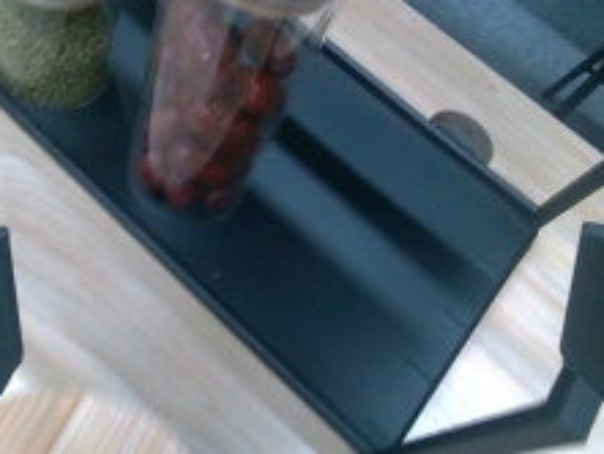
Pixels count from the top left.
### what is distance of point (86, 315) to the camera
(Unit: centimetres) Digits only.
31.7

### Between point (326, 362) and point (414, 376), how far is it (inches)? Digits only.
2.1

